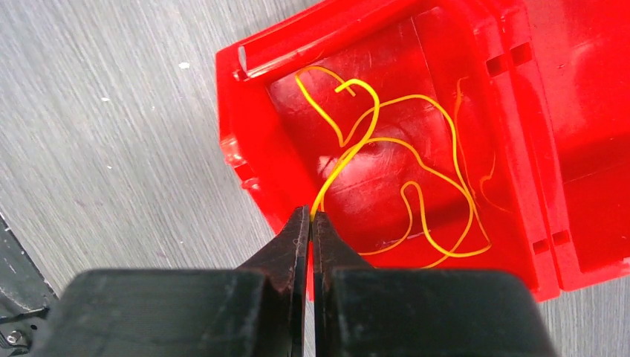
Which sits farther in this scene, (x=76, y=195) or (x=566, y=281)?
(x=76, y=195)

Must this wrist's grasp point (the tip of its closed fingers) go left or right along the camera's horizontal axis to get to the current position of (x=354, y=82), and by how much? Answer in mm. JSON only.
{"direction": "right", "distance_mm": 26}

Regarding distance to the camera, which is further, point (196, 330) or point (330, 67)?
point (330, 67)

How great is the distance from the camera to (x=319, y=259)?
8.7cm

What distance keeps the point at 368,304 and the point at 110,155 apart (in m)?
0.253

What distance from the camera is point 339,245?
9.8 cm

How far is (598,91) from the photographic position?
0.196m

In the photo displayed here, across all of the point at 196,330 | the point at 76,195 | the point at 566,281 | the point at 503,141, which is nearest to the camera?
the point at 196,330

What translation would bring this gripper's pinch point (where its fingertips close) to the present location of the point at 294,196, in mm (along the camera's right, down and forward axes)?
(-9, -7, 30)

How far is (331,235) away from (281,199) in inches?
2.32

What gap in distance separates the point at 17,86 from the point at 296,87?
189mm

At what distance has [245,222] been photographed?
0.245 metres

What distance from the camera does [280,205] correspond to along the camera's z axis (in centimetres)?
15.8

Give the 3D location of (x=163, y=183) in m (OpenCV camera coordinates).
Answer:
(-0.113, 0.003, 0.236)

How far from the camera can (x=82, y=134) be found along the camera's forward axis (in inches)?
8.87

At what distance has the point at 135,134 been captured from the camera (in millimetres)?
224

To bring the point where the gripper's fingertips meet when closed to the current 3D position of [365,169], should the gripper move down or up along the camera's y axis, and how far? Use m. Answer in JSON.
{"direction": "up", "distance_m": 0.023}

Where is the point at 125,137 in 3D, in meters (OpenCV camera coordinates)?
(-0.135, -0.030, 0.225)

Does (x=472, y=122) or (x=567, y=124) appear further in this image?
(x=567, y=124)

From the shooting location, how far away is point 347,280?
0.034m

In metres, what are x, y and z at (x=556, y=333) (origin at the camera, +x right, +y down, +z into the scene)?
(0.205, 0.132, 0.272)

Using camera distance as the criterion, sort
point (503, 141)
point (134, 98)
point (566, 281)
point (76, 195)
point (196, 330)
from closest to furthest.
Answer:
point (196, 330) < point (503, 141) < point (566, 281) < point (134, 98) < point (76, 195)

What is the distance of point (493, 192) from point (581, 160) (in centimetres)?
8.8

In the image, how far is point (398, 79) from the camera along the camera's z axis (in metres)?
0.200

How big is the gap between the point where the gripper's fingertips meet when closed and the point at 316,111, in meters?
0.086

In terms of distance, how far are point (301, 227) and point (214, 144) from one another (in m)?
0.133

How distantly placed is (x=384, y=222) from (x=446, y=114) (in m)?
0.086
